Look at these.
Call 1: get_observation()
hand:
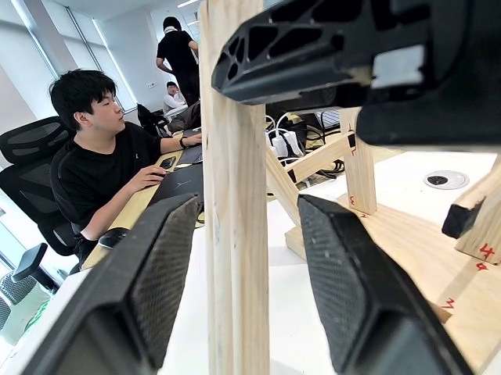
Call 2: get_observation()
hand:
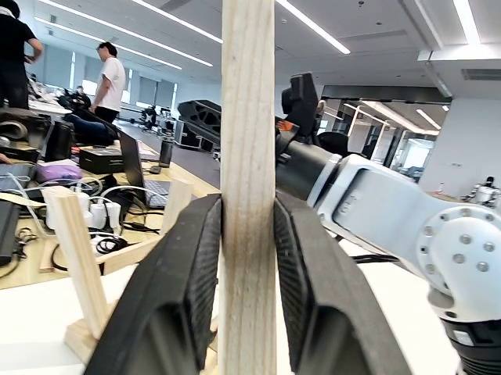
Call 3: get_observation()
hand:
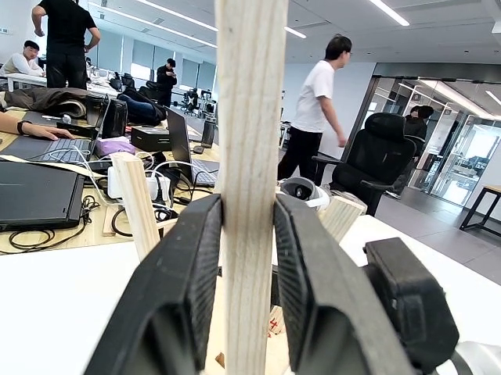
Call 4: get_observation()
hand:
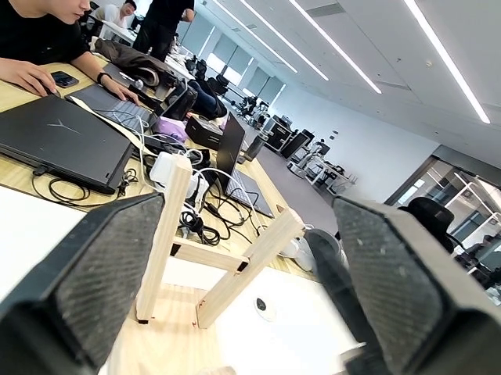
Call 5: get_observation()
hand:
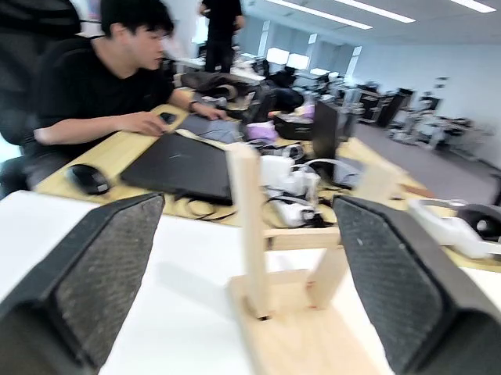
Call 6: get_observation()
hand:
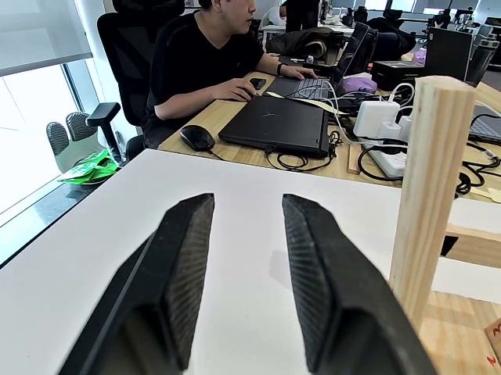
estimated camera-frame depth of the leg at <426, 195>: 5 in
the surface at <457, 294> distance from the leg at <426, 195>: 10 in
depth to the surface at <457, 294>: 11 in
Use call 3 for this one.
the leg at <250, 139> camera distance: 3 in
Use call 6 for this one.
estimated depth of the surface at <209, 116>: 29 in
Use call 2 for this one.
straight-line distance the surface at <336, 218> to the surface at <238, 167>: 5 in
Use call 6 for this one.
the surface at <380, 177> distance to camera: 18 in
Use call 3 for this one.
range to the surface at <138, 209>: 11 in
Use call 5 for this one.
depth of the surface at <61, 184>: 19 in
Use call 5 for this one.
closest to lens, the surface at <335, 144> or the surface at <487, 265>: The surface at <487, 265>
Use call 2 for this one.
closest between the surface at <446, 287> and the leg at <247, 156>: The leg at <247, 156>
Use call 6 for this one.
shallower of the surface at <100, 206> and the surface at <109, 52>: The surface at <100, 206>
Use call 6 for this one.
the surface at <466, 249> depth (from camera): 7 in
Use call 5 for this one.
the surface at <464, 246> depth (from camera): 23 in
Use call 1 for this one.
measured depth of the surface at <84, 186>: 35 in
